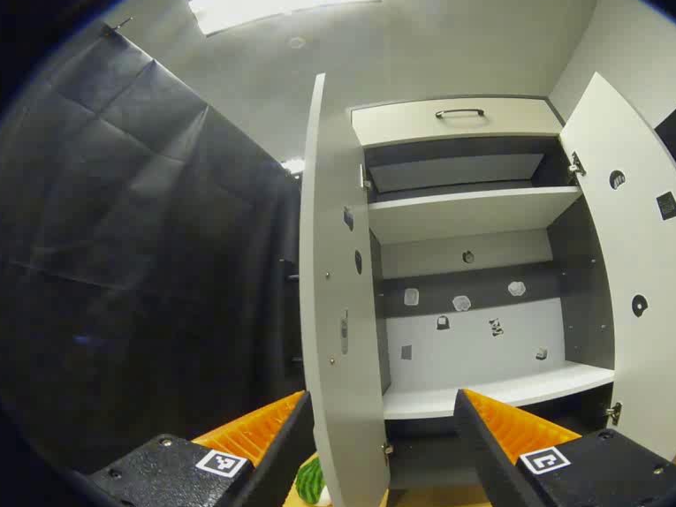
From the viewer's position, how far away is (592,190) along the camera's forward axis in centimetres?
35.7

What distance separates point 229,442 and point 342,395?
0.175 metres

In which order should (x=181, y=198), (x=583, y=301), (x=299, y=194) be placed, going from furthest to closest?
(x=299, y=194), (x=181, y=198), (x=583, y=301)

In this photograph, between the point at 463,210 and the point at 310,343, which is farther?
the point at 463,210

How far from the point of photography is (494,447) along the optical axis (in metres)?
0.067

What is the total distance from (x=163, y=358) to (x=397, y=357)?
0.561 meters

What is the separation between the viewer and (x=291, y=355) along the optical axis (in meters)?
0.926

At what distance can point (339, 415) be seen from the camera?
0.719 feet

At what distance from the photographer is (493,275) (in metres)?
0.641

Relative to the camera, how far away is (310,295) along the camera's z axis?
227 mm

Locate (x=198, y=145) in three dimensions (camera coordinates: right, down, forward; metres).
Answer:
(-0.432, -0.363, 0.720)

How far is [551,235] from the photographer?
59.0cm

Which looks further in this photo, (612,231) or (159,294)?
(159,294)

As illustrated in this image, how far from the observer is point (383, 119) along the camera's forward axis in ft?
1.896

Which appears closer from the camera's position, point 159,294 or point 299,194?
point 159,294

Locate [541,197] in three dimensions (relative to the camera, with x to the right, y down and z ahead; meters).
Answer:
(0.402, -0.137, 0.460)

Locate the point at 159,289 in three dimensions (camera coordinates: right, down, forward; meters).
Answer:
(-0.401, 0.081, 0.535)

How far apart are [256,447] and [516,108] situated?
2.537 ft

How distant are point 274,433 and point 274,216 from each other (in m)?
1.016

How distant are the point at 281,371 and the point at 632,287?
0.954 metres

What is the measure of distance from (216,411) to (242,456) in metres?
0.673

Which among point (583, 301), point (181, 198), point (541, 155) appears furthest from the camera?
point (181, 198)

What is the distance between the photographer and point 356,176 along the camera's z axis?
1.509 ft
